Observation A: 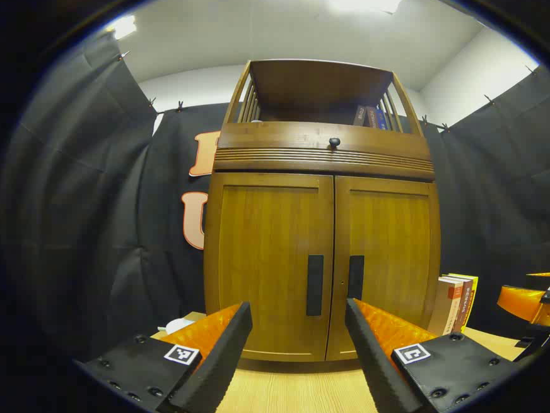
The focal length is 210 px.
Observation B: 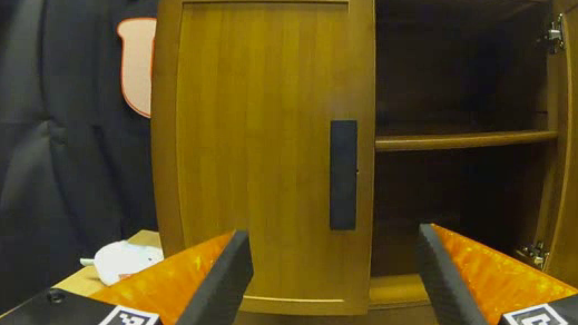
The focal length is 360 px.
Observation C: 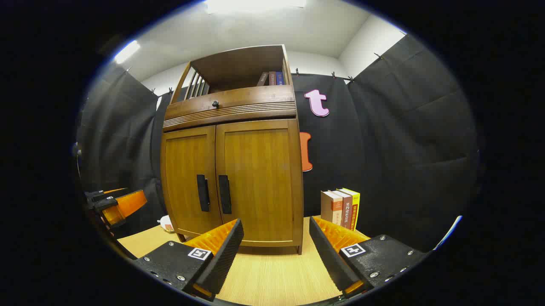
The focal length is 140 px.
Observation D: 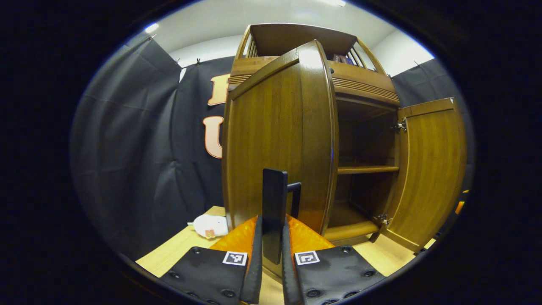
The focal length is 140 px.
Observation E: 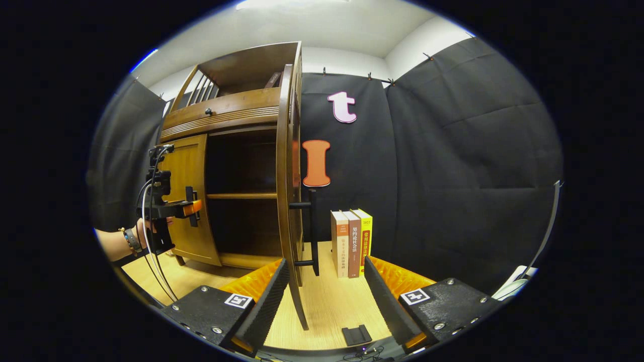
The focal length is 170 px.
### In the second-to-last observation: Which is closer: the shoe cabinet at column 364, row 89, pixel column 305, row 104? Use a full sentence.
The shoe cabinet at column 364, row 89 and pixel column 305, row 104 differ in depth, and the closer of them is pixel column 305, row 104.

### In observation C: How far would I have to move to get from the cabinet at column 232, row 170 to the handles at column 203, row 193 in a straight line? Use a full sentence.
A straight line from the cabinet at column 232, row 170 to the handles at column 203, row 193 would be 13.9cm long.

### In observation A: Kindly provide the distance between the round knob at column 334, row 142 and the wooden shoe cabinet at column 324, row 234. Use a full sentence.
distance from the round knob at column 334, row 142 to the wooden shoe cabinet at column 324, row 234 is roughly 24.2cm

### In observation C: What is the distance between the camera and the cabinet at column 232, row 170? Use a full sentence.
The camera sees the cabinet at column 232, row 170 at a depth of 44.6cm.

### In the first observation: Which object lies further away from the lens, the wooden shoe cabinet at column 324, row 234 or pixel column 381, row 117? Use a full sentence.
From the camera's viewpoint, the farther of the wooden shoe cabinet at column 324, row 234 and pixel column 381, row 117 is pixel column 381, row 117.

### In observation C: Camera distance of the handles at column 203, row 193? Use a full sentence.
Looking through the camera, the handles at column 203, row 193 are about 40.4cm away.

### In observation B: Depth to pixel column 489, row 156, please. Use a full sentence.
The range from the camera to pixel column 489, row 156 is 63.8cm.

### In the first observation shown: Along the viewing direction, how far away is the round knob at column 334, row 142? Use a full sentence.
The distance from the camera to the round knob at column 334, row 142 is 43.4cm.

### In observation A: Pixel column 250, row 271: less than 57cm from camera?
Yes.

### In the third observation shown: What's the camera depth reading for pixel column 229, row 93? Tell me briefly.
The camera is separated from pixel column 229, row 93 by 48.0cm.

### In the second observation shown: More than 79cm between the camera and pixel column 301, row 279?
No.

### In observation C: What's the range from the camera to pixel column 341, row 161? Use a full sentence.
The distance from the camera to pixel column 341, row 161 is 98.3cm.

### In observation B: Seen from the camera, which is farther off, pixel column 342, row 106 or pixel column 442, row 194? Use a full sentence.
Out of pixel column 342, row 106 and pixel column 442, row 194, the one further from the camera is pixel column 442, row 194.

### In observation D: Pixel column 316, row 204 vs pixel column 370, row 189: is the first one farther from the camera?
No.

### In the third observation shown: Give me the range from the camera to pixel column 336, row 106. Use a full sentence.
The estimated depth of pixel column 336, row 106 from the camera is 103.6cm.

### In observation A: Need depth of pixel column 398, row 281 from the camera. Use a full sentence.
Pixel column 398, row 281 has a depth from the camera of 37.5cm.

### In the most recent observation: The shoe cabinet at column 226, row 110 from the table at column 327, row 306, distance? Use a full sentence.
The actual distance between the shoe cabinet at column 226, row 110 and the table at column 327, row 306 is close to 80.5cm.

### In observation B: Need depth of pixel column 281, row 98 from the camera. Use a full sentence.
The image puts pixel column 281, row 98 at a depth of 41.2cm.

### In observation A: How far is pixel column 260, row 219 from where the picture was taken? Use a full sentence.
Relative to the camera, pixel column 260, row 219 sits at a depth of 42.3cm.

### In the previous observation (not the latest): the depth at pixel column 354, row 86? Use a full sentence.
The range from the camera to pixel column 354, row 86 is 29.7cm.

